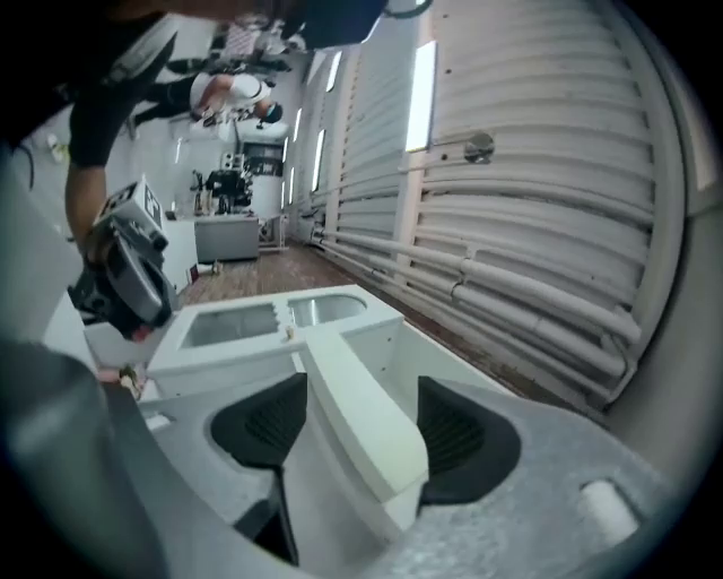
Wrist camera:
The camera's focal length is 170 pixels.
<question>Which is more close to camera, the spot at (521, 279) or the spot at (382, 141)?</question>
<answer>the spot at (521, 279)</answer>
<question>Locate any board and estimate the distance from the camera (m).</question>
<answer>(362, 434), 0.14 m</answer>
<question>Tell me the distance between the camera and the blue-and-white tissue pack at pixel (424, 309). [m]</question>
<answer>blue-and-white tissue pack not visible</answer>
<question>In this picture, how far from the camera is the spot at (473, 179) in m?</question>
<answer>1.14 m</answer>
